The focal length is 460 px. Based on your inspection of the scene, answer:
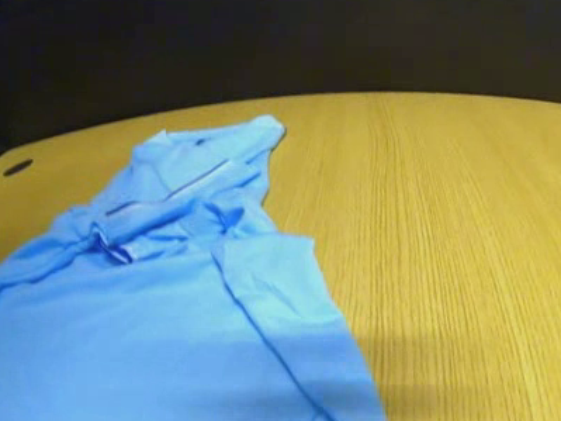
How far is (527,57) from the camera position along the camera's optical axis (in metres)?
0.559

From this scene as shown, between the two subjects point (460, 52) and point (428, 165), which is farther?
point (460, 52)

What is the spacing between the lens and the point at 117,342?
9.29 inches

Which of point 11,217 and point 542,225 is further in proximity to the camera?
point 11,217

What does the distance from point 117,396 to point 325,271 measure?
0.145 metres

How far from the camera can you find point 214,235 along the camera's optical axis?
320 millimetres

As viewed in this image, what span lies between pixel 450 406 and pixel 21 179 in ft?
2.060

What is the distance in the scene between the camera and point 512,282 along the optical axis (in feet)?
0.778

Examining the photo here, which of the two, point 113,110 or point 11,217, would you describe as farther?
point 113,110

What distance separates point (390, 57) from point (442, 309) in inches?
19.64

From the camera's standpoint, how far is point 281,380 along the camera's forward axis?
19.6 centimetres

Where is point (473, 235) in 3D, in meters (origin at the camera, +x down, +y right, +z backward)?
(0.013, 0.128, -0.284)

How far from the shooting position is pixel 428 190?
0.347 metres

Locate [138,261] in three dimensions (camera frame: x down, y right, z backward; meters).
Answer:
(0.037, -0.100, -0.308)

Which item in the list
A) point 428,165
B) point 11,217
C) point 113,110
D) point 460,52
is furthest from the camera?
point 113,110

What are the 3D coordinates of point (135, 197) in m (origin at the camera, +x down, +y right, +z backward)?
(-0.018, -0.127, -0.389)

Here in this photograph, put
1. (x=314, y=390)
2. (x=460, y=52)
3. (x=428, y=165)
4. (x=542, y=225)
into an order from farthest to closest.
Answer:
(x=460, y=52), (x=428, y=165), (x=542, y=225), (x=314, y=390)

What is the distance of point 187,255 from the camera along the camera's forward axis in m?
0.299

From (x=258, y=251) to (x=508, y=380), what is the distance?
0.172 m

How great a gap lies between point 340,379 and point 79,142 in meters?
0.626

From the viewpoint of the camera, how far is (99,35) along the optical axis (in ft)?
1.952

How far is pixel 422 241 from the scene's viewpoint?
28.6cm

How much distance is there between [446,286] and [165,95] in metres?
0.580
